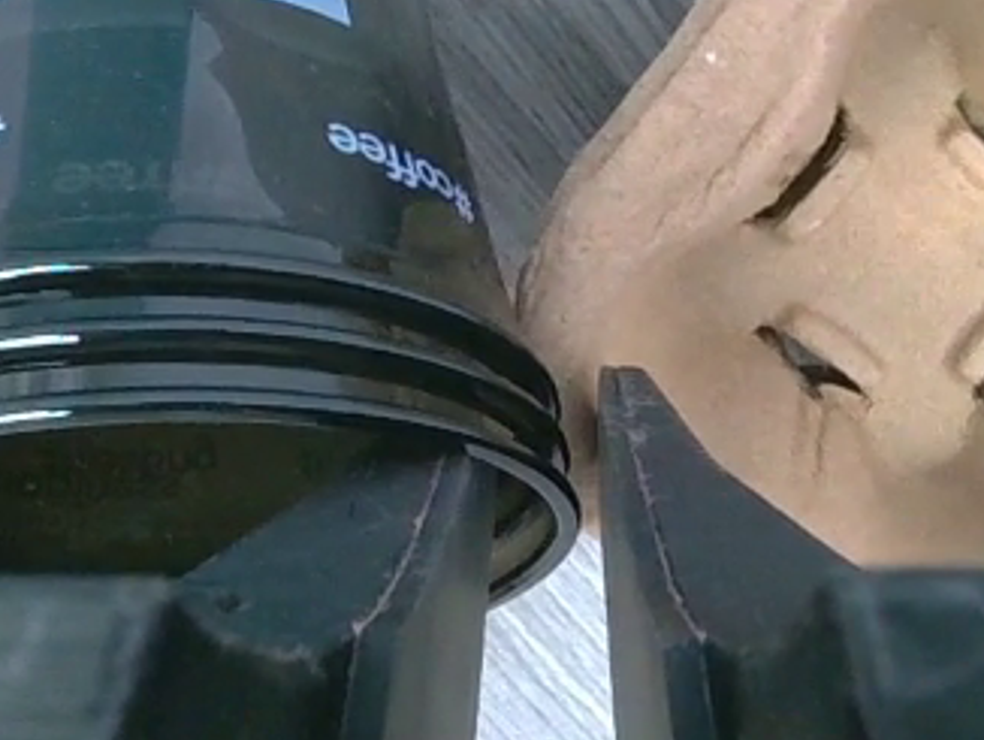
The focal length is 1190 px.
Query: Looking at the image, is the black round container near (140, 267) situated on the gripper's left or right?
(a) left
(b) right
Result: a
